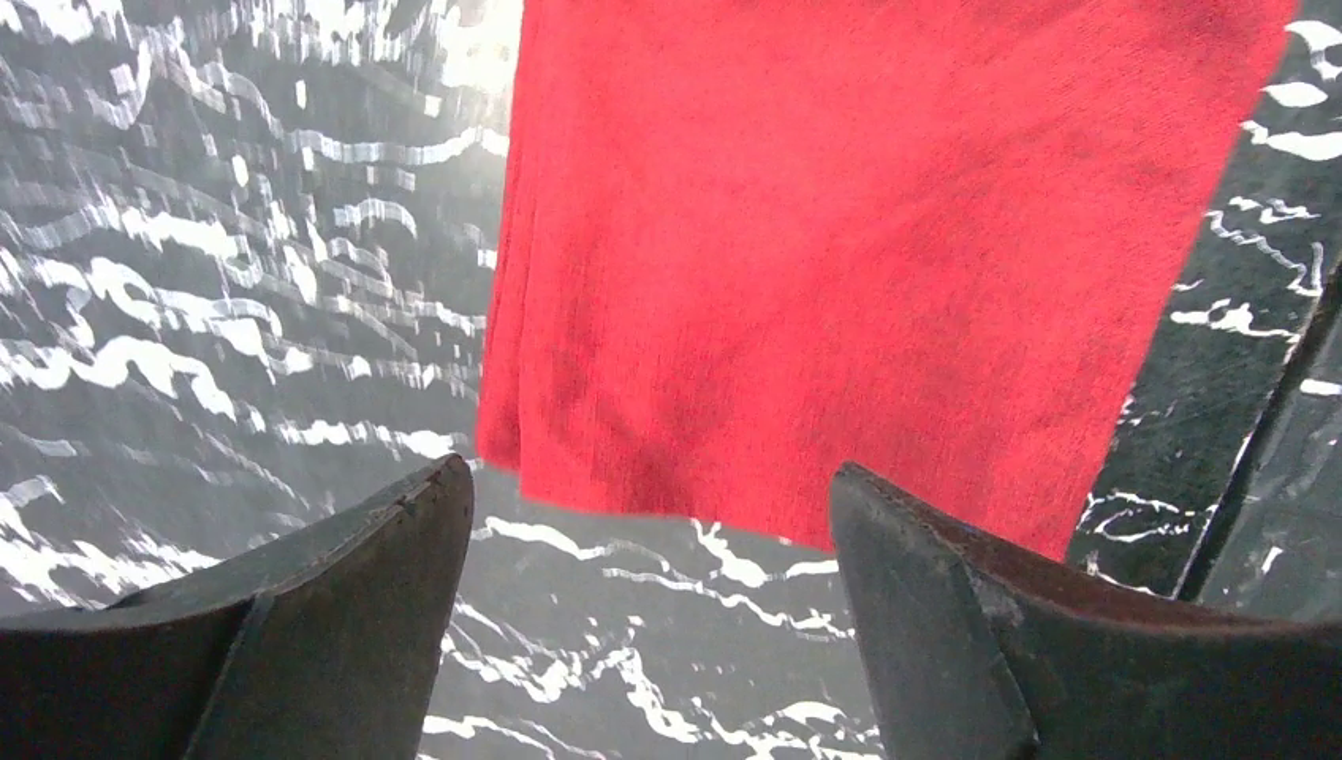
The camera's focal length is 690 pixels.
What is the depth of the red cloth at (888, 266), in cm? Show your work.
Real span ~ 26.9 cm
Opposite edges: (500, 251), (1175, 278)
Span in pixels = sqrt((1175 - 500)**2 + (278 - 251)**2) = 676 px
Distance from the camera = focal length * real span / span in pixels = 690 * 26.9 / 676 = 27.5 cm
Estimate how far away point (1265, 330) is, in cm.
25.8
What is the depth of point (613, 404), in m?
0.307
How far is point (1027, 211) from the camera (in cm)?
25.6
